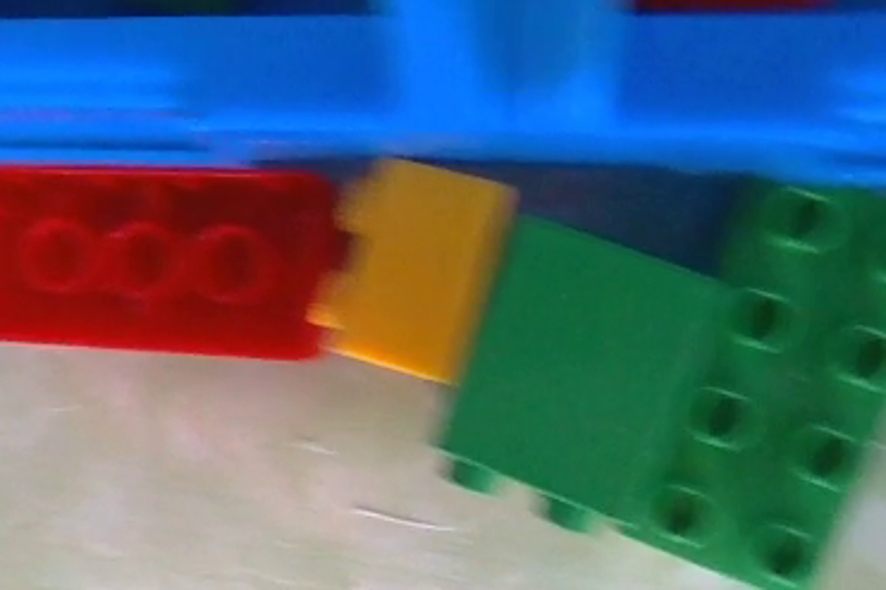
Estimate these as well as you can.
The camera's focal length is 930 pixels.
Looking from the camera, on which side of the red brick at 151,259 would you fail to find the orange-yellow brick at 423,268, left or right? -> Left
For an observer opposite the camera and looking at it, does the red brick at 151,259 appear to the right of the orange-yellow brick at 423,268? -> Yes
